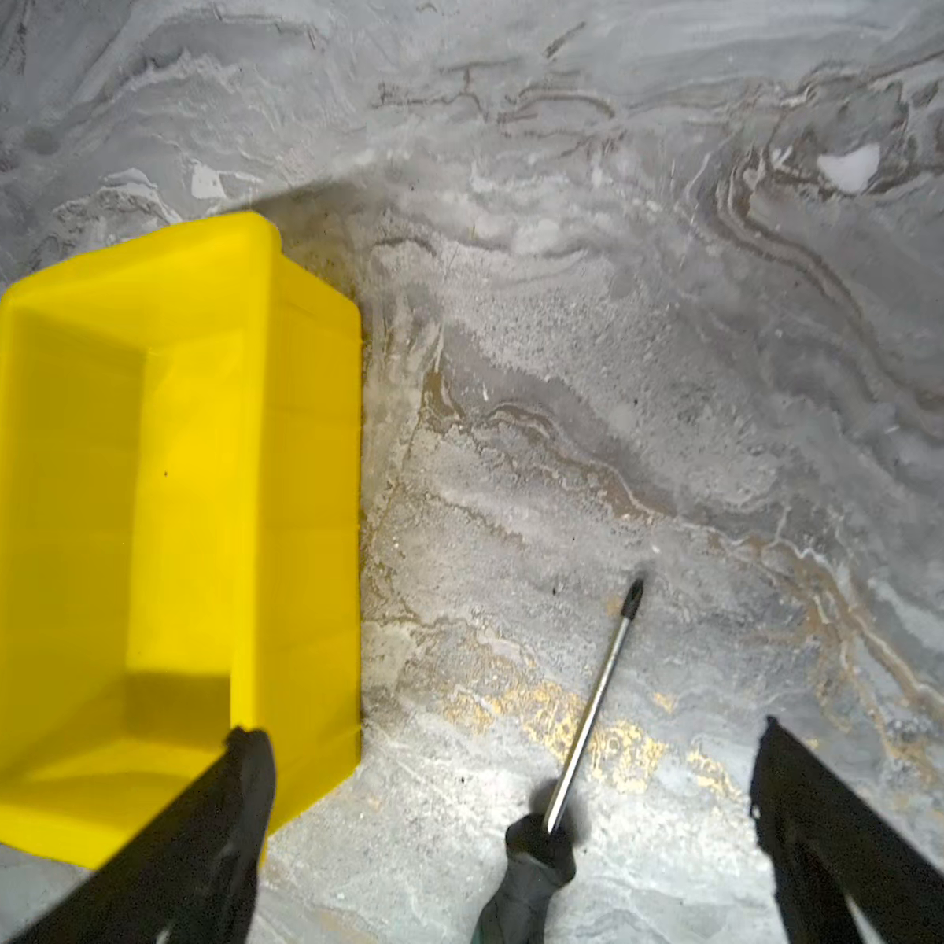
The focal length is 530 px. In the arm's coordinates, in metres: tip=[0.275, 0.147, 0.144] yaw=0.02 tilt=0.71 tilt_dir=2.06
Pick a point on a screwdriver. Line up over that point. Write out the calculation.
Screwdriver: at (539, 847)
Going straight down, the gripper lands at: (633, 638)
Offset right in the picture ≈ -0.036 m
Offset up in the picture ≈ -0.072 m
Picture right, in the arm's axes = (cos(yaw), sin(yaw)) = (cos(0.02), sin(0.02)) = (1.000, 0.020)
Picture up, in the arm's axes = (-sin(yaw), cos(yaw)) = (-0.020, 1.000)
Move = offset right × picture right + offset up × picture up = -0.036 × (1.000, 0.020) + (-0.072) × (-0.020, 1.000) = (-0.035, -0.073) m
Target = tip + move = (0.275, 0.147) + (-0.035, -0.073) = (0.240, 0.074) m
Length of the move = √((-0.035)² + (-0.073)²) = 0.081 m
Lined up before the move (within 0.02 m)? 0.081 ≥ 0.02, so no
